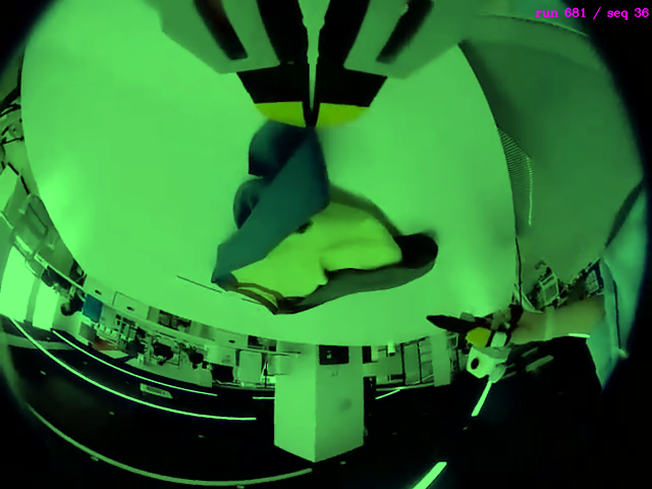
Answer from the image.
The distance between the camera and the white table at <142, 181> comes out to 18.3 centimeters.
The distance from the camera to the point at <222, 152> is 16.6 centimeters.
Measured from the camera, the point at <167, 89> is 11.1 centimeters away.
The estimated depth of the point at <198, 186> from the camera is 19.7 centimeters.
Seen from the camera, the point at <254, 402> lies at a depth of 431.5 centimeters.
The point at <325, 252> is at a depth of 27.4 centimeters.
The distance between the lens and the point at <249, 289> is 40.6 centimeters.
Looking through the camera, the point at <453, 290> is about 47.5 centimeters away.
